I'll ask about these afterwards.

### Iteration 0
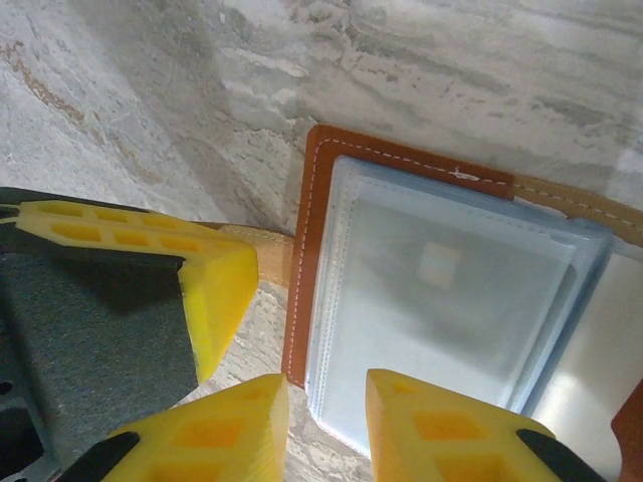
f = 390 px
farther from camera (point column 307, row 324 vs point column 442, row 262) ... Point column 307, row 324
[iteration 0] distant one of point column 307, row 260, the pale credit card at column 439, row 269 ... Point column 307, row 260

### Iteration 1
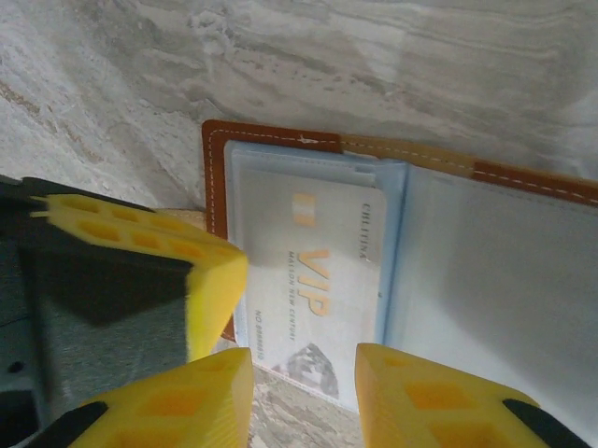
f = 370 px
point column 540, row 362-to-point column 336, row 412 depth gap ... 53mm
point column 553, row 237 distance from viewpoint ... 100mm
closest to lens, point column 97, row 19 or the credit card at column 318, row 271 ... The credit card at column 318, row 271
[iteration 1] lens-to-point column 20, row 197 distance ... 91mm
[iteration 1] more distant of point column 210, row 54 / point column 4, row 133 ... Point column 4, row 133

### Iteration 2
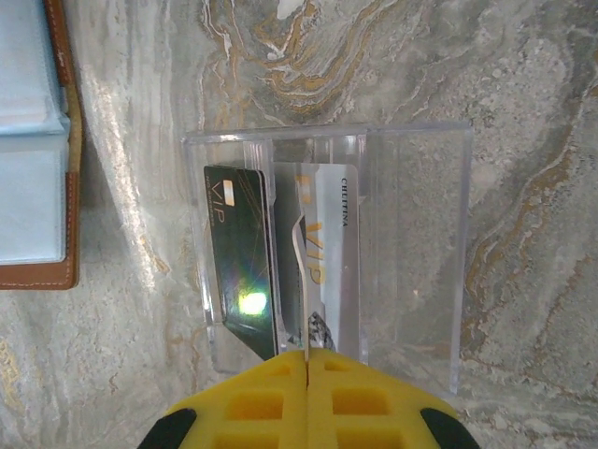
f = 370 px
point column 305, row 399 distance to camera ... 65mm

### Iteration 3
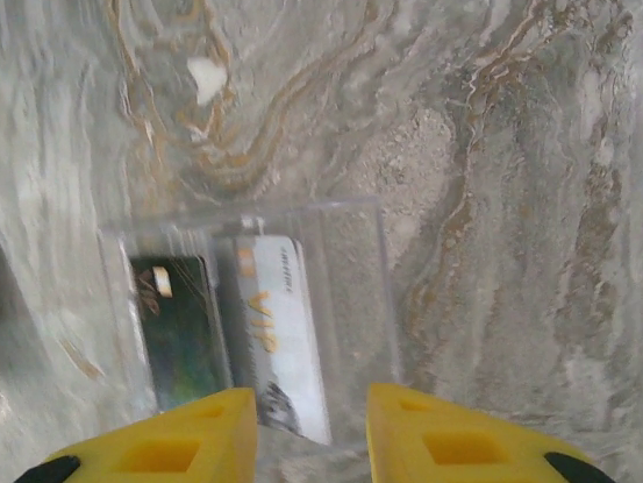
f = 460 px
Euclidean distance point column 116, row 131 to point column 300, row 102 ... 89mm

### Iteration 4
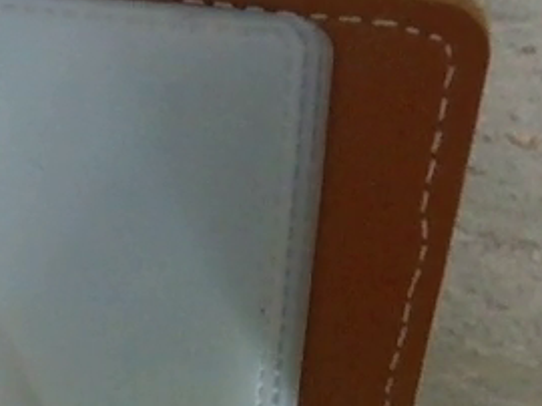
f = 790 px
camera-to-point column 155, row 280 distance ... 89mm

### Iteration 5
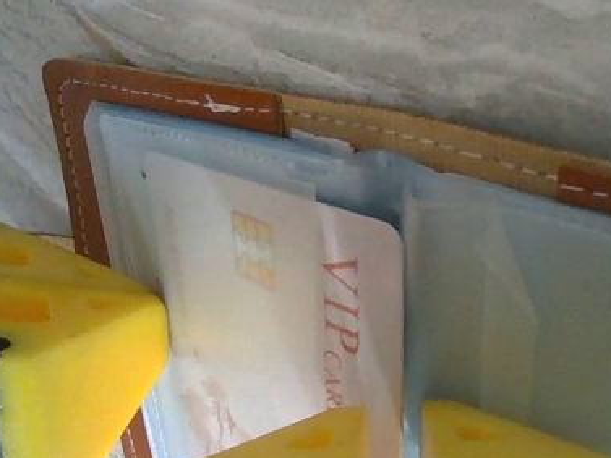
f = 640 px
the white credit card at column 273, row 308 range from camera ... 103mm
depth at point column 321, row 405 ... 104mm
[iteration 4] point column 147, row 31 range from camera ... 80mm
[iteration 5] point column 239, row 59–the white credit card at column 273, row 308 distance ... 40mm
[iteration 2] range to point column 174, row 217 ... 193mm
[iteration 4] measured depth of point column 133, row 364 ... 93mm
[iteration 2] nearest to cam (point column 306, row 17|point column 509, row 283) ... Point column 306, row 17
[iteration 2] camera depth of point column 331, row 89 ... 173mm
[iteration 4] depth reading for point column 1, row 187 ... 87mm
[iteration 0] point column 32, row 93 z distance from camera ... 198mm
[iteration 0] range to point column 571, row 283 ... 81mm
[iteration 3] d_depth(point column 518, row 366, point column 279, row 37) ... 55mm
